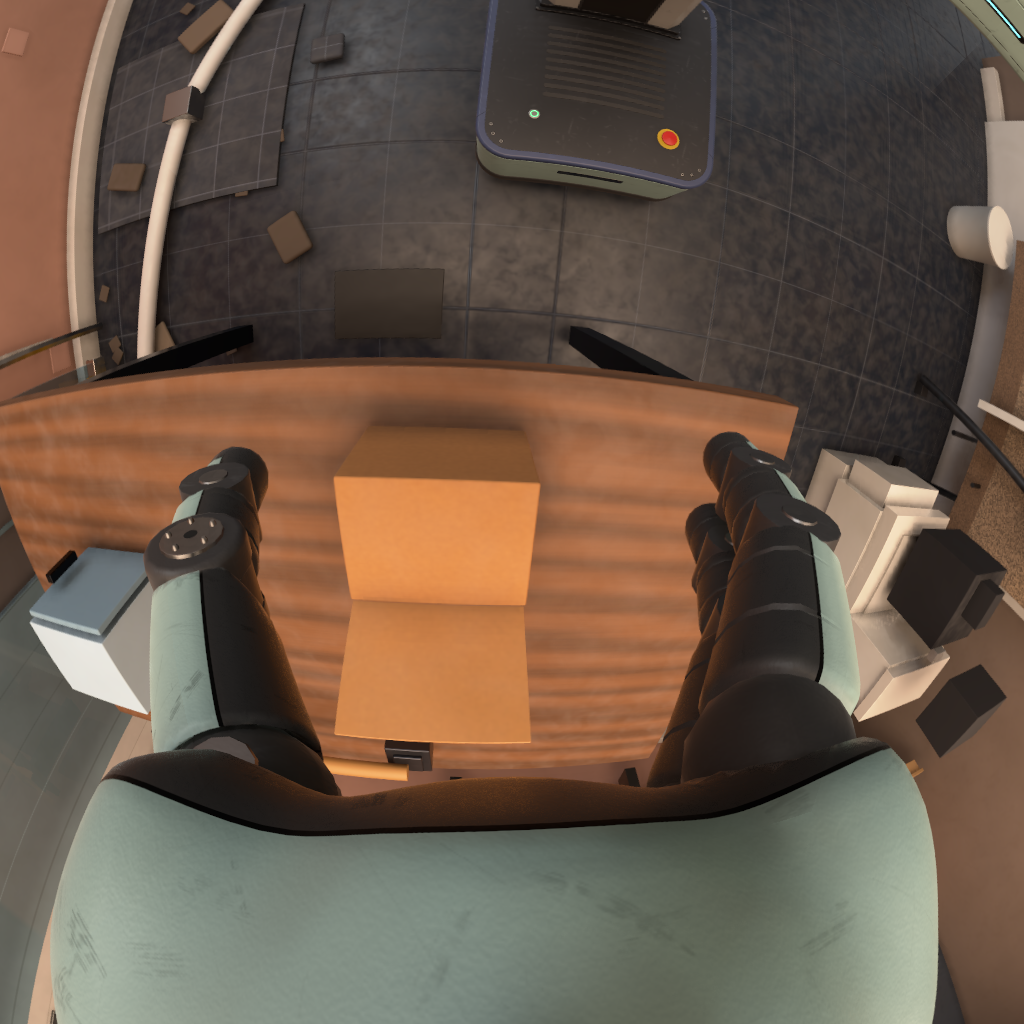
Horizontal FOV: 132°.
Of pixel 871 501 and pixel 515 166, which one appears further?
pixel 871 501

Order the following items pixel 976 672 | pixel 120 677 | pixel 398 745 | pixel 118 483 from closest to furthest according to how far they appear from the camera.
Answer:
pixel 120 677 → pixel 118 483 → pixel 398 745 → pixel 976 672

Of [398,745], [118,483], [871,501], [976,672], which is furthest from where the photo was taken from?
[871,501]

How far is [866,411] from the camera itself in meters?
1.209

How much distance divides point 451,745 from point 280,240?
45.50 inches

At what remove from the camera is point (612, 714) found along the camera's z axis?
0.567m

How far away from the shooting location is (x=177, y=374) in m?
0.312

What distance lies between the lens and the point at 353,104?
0.715 m

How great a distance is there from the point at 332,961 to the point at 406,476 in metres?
0.261

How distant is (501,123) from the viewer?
1.982ft

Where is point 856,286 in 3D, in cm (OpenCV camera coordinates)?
(110.8, -72.5, 99.0)

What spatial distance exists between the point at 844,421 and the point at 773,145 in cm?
94.2

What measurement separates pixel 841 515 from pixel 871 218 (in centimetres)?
100.8

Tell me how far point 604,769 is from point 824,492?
1.517m

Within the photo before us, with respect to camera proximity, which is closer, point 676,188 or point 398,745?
point 398,745

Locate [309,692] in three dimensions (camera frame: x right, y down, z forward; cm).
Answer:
(-26.7, 23.8, 51.0)

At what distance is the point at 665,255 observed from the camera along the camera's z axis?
97.0 cm

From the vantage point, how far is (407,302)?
0.994 metres

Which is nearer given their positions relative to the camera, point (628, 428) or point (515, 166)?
point (628, 428)

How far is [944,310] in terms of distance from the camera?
1.000 m

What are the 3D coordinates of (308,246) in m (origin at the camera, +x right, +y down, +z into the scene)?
(-0.498, -0.650, 0.871)

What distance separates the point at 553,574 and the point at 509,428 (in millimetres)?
157

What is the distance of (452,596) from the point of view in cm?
31.1
